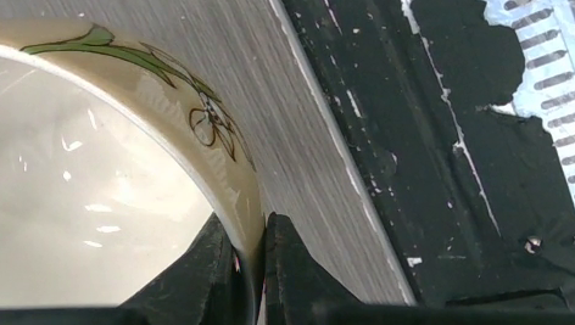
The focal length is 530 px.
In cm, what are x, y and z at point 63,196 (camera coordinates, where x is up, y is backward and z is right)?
(-1.2, -17.6, -7.7)

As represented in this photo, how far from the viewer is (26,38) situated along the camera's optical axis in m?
0.107

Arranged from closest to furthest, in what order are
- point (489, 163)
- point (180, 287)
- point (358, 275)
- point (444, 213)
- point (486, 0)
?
point (180, 287)
point (486, 0)
point (489, 163)
point (444, 213)
point (358, 275)

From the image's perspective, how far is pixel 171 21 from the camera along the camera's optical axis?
330 mm

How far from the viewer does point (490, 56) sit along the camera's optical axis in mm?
277

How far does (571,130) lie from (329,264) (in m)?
0.167

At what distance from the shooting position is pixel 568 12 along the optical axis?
0.260 m

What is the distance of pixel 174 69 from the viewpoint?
127 millimetres

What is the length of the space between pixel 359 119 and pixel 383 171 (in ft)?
0.114

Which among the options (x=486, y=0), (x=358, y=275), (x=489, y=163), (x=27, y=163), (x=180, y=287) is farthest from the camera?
(x=358, y=275)

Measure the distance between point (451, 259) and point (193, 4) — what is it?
0.224 metres

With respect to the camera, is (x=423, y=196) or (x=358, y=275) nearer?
(x=423, y=196)

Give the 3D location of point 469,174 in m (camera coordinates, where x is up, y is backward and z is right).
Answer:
(-0.007, -0.306, 0.103)

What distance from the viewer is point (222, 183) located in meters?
0.112

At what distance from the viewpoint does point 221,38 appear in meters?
0.323

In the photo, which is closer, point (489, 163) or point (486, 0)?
point (486, 0)

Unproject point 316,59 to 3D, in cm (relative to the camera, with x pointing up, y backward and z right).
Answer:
(6.1, -31.0, 1.6)

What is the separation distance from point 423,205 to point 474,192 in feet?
0.098

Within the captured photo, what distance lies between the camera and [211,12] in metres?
0.319

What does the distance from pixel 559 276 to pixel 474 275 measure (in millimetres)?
46

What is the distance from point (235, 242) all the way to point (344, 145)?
0.221m

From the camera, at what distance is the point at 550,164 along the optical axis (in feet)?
0.948
